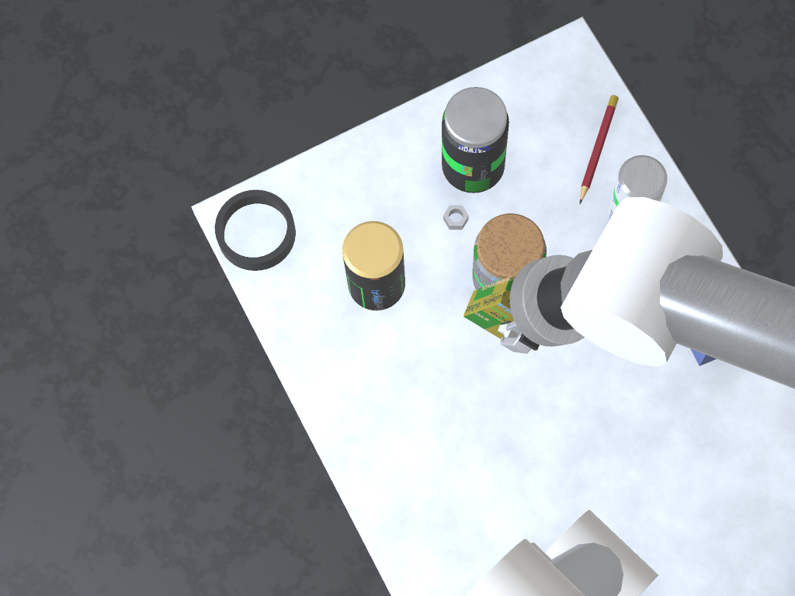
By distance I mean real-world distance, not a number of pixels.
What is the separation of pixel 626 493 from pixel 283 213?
1.659 ft

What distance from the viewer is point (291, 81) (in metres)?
2.90

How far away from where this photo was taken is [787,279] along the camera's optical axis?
275.4cm

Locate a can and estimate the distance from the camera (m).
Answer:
(374, 265), 1.687 m

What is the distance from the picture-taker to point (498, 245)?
1704 mm

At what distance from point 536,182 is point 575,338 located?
46.0 cm

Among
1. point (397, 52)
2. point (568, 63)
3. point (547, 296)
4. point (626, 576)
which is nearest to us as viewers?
point (547, 296)

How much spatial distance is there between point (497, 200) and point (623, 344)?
0.57 metres

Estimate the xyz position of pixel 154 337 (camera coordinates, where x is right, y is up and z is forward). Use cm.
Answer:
(-42.6, -7.0, 275.0)

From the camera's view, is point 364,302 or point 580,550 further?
point 364,302

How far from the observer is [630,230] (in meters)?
1.27

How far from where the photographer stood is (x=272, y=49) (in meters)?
2.92

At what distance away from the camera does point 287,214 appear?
71.41 inches

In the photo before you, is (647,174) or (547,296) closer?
(547,296)

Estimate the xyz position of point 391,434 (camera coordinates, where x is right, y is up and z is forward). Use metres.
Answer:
(-0.007, -0.152, 1.753)

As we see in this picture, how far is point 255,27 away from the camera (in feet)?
9.63

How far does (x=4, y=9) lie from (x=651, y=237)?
200.9 cm

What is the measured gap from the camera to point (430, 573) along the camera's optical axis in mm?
1703
